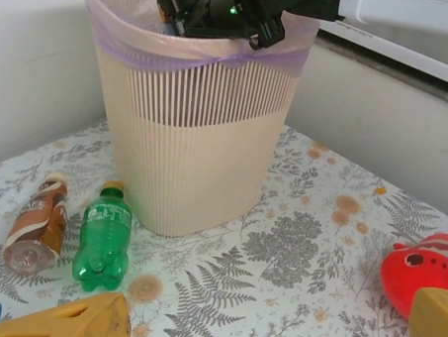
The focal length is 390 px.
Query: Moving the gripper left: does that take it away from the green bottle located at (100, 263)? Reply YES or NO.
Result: NO
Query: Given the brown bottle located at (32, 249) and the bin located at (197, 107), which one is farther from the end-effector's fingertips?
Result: The brown bottle
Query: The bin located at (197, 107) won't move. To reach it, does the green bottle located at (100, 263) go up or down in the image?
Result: Up
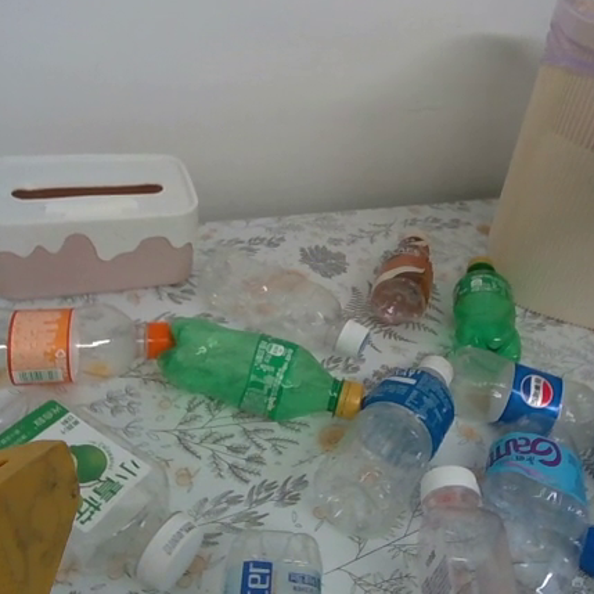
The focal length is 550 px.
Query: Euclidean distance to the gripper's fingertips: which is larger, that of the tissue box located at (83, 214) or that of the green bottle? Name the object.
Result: The tissue box
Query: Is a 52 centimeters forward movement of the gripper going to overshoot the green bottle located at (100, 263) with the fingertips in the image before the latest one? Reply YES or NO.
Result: YES
